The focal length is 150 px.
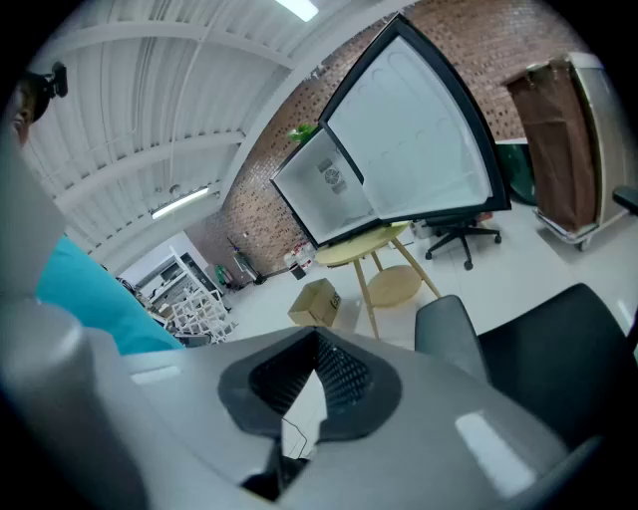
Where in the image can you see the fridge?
[333,180]

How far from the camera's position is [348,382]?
0.220 feet

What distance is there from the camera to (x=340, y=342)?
0.264 feet

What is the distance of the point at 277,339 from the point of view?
0.08m

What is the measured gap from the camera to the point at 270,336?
84 mm

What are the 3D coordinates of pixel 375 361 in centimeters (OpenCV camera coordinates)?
(2.8, 5.2, 6.1)

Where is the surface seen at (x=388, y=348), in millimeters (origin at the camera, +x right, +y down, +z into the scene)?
(39, 53, 71)

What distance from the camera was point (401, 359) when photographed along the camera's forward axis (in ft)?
0.20

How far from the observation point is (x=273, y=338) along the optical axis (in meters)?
0.08

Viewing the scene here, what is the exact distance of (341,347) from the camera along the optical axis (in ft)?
0.25

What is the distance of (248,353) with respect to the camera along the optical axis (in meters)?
0.07

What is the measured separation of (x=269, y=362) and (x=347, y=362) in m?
0.04
